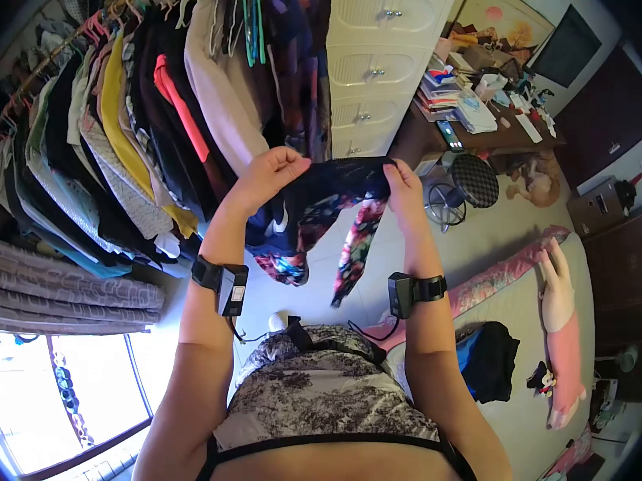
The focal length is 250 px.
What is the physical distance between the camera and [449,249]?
57.25 inches

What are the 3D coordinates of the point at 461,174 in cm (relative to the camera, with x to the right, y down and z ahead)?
(73.3, -35.0, 111.3)

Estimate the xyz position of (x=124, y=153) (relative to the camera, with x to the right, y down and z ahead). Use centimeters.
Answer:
(-42.1, -19.1, 38.5)

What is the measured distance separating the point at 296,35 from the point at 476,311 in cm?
108.9

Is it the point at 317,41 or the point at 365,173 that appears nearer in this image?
the point at 365,173

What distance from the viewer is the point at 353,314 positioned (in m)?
1.52

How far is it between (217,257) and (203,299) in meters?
0.06

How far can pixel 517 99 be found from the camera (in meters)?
0.97

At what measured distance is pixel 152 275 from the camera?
122.9cm

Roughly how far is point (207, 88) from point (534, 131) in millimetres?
1587

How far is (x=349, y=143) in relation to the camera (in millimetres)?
1137

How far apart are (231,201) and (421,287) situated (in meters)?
0.30

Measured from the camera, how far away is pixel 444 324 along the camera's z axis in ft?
1.11

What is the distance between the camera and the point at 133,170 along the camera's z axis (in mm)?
431

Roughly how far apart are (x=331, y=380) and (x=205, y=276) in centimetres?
20.8

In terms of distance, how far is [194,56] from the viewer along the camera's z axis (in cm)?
29.6

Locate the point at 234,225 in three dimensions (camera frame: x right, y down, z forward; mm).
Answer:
(-116, -21, 319)

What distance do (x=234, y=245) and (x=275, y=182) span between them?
0.10 meters

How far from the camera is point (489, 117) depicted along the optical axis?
87.3 centimetres
